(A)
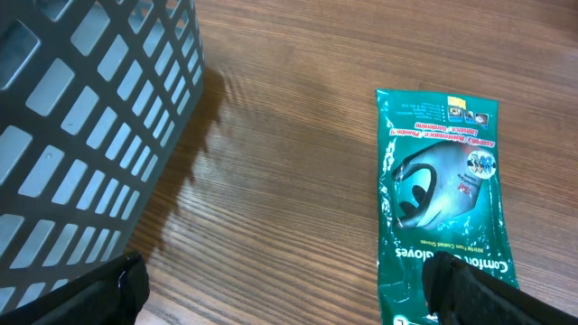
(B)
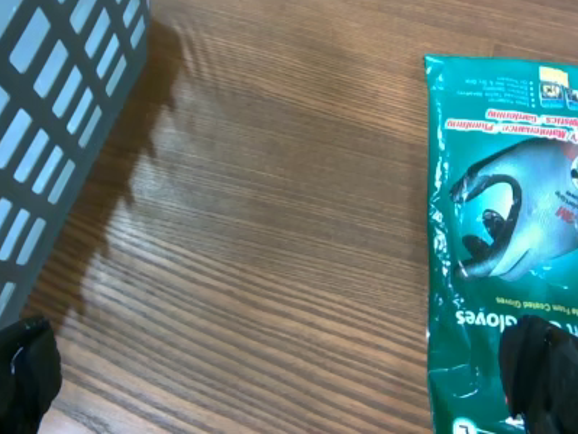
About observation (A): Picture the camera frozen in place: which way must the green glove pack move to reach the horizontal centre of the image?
left
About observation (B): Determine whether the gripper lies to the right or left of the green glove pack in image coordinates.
left
